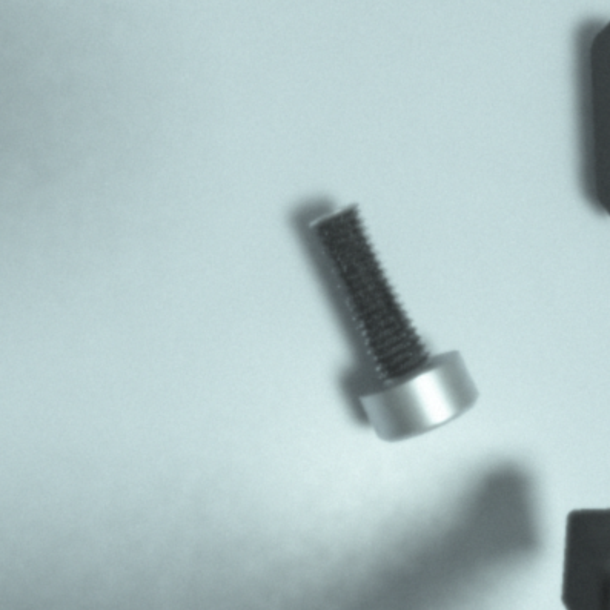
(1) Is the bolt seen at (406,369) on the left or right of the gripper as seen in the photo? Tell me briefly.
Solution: Right, as far as I can tell.
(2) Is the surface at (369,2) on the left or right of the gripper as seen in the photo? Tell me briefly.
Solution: Right, as far as I can tell.
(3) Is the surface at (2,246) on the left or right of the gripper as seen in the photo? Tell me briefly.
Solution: Left, as far as I can tell.
